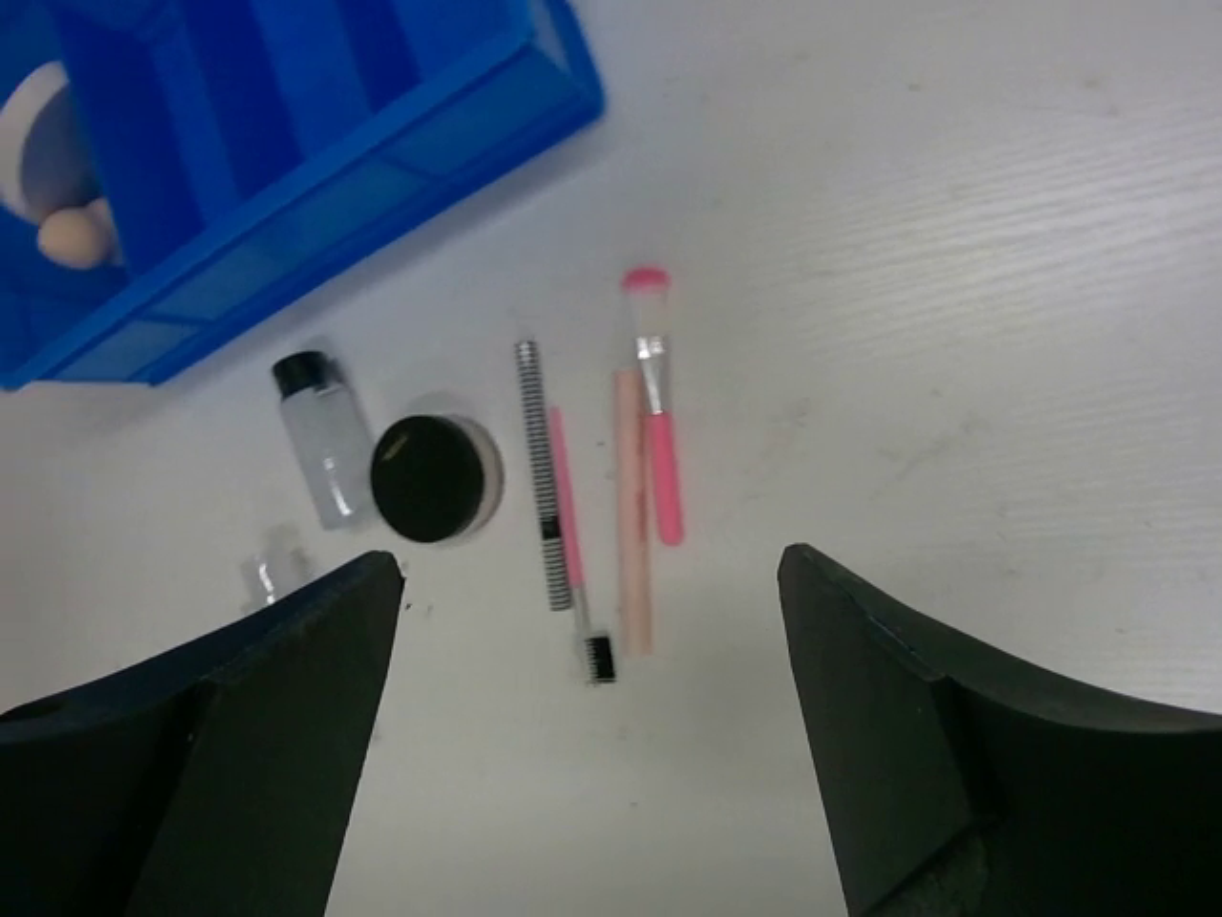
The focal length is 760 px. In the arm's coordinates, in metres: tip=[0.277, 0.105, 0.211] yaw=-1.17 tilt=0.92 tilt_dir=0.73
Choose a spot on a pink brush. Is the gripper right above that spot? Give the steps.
Pink brush: at (646, 285)
Spot straight below the gripper: (779, 498)
Error right in the picture ≈ -0.058 m
Error up in the picture ≈ 0.095 m
Picture right, in the arm's axes = (cos(yaw), sin(yaw)) = (cos(-1.17), sin(-1.17)) = (0.390, -0.921)
Picture up, in the arm's axes = (-sin(yaw), cos(yaw)) = (0.921, 0.390)
Move = error right × picture right + error up × picture up = -0.058 × (0.390, -0.921) + 0.095 × (0.921, 0.390) = (0.065, 0.090) m
New position = tip + move = (0.277, 0.105) + (0.065, 0.090) = (0.342, 0.195) m
Distance to move = √(0.065² + 0.090²) = 0.111 m
Lined up (within 0.02 m)? 0.111 ≥ 0.02, so no
